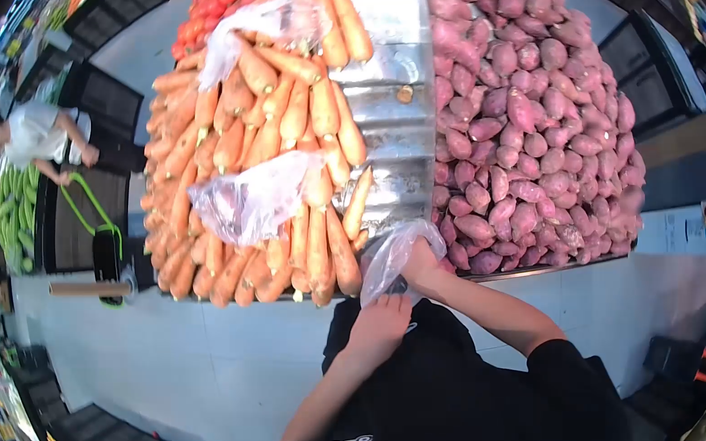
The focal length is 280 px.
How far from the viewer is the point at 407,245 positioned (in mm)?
502

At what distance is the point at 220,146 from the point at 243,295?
1.089 feet

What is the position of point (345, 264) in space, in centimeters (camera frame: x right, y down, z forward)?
(-1.6, 9.2, 57.1)

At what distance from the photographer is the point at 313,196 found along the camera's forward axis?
51.5 centimetres

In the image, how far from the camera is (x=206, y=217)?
1.490ft

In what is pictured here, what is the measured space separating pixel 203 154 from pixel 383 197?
38.7 cm

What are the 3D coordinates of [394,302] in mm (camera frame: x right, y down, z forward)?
(72, 143, 471)

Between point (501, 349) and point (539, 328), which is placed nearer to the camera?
point (539, 328)

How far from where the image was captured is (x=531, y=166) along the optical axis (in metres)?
0.445

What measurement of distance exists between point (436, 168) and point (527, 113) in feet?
0.693

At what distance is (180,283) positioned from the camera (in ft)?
2.013

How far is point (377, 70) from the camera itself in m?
0.486

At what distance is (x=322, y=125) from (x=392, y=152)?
17.0cm

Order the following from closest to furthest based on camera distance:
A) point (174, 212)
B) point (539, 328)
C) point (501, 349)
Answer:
point (539, 328) → point (501, 349) → point (174, 212)

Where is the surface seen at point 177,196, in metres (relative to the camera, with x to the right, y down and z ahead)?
(-0.394, -0.062, 0.536)

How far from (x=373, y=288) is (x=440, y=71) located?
421 millimetres

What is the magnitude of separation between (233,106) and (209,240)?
0.303m

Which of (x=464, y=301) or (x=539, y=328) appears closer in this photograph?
(x=539, y=328)

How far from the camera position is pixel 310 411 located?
36.6 centimetres

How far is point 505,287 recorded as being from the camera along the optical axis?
1981 millimetres

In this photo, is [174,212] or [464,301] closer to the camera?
[464,301]

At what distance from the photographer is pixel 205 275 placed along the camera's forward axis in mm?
595

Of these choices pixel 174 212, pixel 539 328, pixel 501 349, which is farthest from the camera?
pixel 174 212
